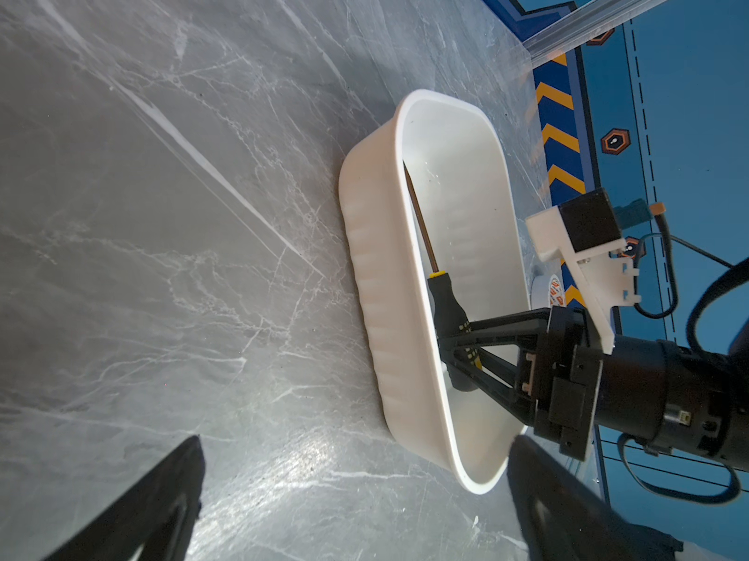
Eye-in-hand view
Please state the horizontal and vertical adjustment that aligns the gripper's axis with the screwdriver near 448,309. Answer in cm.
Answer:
7.6 right, then 5.4 down
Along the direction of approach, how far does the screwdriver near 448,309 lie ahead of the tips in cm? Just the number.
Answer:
16.2
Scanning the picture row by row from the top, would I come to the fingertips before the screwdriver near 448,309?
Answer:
no
